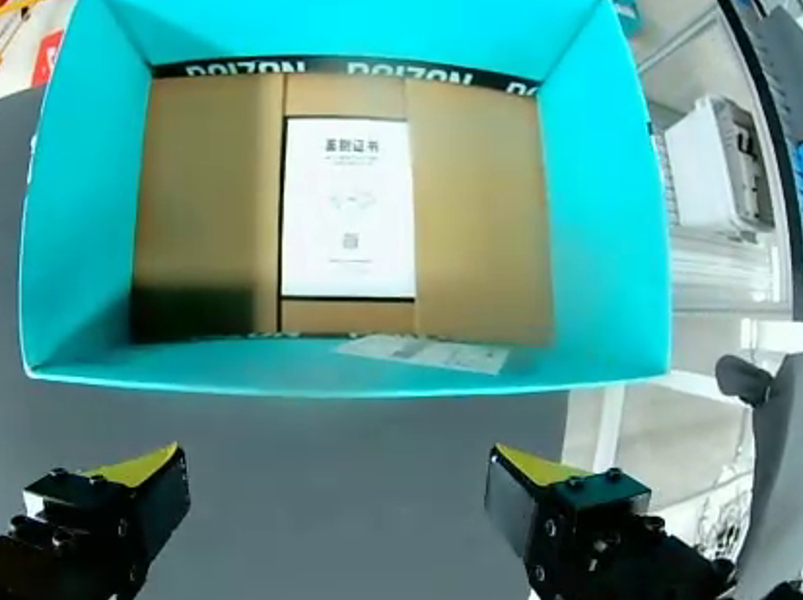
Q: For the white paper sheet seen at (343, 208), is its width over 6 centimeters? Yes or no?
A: Yes.
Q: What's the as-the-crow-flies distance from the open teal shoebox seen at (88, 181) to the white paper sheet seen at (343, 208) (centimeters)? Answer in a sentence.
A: It comes to 21.1 centimeters.
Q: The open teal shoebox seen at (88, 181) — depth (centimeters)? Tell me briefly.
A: 25.3 centimeters.
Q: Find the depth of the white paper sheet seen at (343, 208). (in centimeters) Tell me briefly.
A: Maybe 34.5 centimeters.
